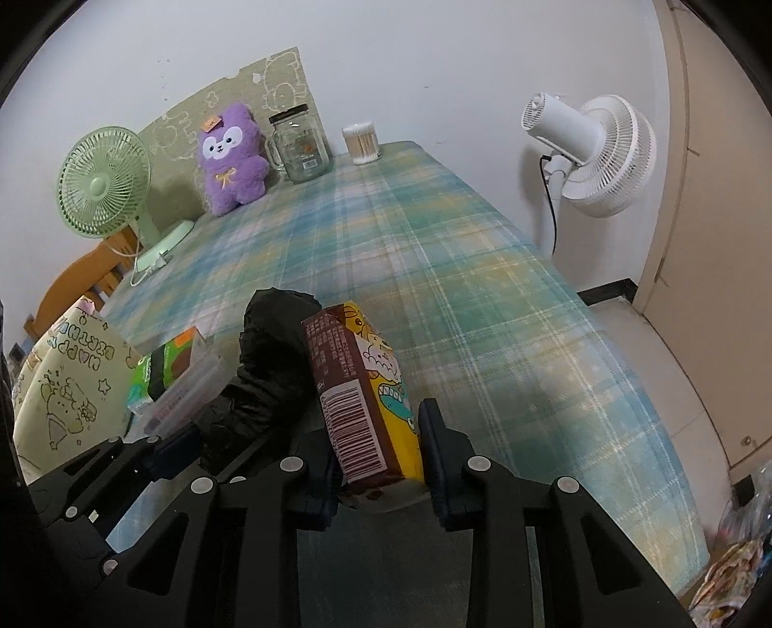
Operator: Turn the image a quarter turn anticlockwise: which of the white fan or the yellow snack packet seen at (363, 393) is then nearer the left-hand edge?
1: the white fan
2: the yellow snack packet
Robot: 1
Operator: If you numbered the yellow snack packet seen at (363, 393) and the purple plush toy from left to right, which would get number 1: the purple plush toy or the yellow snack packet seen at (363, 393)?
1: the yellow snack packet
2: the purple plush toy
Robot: 2
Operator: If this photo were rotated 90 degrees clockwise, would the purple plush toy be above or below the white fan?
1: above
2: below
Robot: 1
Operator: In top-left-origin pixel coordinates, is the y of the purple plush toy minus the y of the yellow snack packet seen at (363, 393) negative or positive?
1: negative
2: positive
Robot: 1
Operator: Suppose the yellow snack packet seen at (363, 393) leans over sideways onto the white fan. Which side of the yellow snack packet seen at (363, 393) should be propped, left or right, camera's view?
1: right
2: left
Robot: 1
